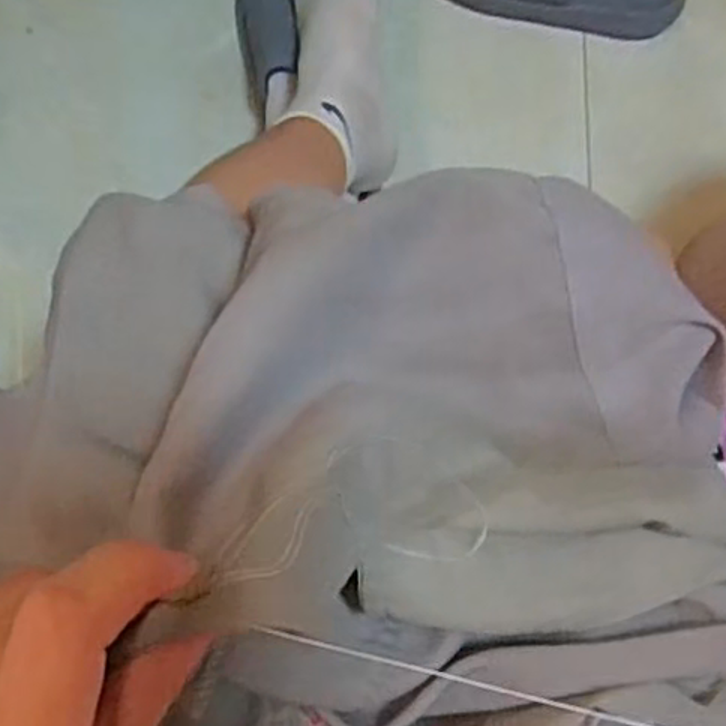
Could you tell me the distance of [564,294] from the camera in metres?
0.365

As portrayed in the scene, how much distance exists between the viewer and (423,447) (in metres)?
0.319

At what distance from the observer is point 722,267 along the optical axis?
35.06 inches

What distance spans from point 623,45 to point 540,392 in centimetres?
74.6

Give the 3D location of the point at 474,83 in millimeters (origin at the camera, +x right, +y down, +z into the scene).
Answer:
(107, -265, 940)

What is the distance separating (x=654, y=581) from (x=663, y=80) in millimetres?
774

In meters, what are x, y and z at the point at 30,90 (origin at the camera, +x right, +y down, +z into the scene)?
(-0.315, -0.255, 0.915)

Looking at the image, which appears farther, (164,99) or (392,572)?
(164,99)

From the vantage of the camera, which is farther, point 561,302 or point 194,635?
point 561,302

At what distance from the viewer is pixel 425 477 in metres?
0.322

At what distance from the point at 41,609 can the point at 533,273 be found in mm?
240

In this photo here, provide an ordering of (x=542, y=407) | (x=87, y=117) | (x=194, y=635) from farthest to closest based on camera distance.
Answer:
(x=87, y=117) > (x=542, y=407) > (x=194, y=635)

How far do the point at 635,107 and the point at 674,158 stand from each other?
0.212 feet

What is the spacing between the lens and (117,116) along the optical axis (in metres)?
0.927

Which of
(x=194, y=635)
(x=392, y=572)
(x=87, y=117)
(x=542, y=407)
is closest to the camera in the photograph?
(x=194, y=635)

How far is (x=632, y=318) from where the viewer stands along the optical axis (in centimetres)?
36.1

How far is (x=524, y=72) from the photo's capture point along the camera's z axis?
0.956 metres

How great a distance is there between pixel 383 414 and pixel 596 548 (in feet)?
0.309

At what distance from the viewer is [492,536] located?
33.3 centimetres

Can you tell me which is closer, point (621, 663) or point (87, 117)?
point (621, 663)

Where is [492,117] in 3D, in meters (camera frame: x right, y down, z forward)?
(0.125, -0.234, 0.945)

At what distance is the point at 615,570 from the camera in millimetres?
339

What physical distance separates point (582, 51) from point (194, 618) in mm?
866
